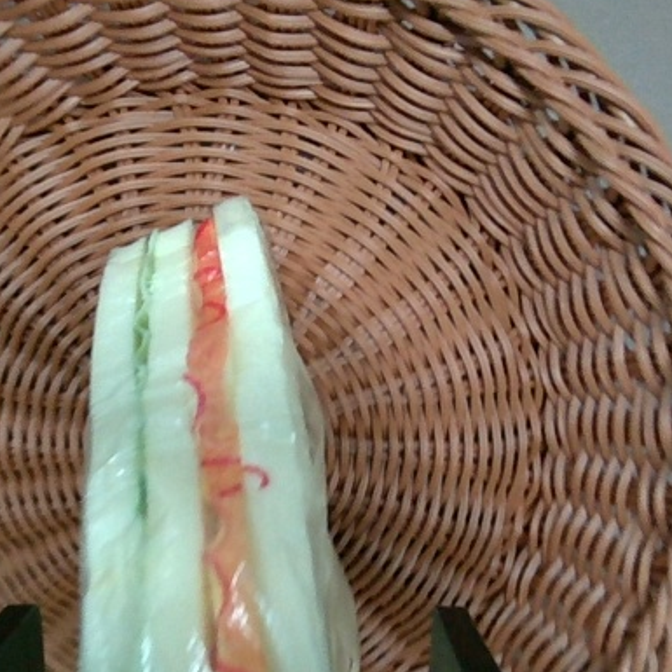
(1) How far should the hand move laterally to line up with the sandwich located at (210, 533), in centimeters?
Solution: left: 0.4 cm
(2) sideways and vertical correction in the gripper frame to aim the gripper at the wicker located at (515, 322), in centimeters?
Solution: right: 8.4 cm / up: 6.8 cm
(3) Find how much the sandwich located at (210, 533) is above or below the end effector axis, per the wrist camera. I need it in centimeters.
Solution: up: 3.0 cm
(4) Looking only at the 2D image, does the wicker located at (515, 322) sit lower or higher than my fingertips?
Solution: higher
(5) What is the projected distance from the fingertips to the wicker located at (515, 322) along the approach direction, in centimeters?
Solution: approx. 6.4 cm
